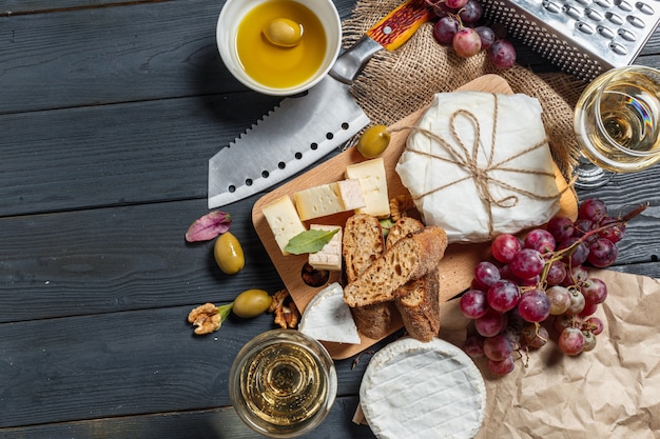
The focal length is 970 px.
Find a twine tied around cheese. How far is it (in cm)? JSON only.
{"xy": [474, 165], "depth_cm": 82.2}
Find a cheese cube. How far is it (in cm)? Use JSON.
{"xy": [371, 186], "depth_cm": 84.5}
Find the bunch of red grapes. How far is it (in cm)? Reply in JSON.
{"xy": [541, 288], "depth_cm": 80.9}
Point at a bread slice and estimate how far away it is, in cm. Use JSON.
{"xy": [416, 291], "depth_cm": 81.2}
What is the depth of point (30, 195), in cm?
89.2
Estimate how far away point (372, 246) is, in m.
0.836
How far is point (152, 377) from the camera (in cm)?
88.6
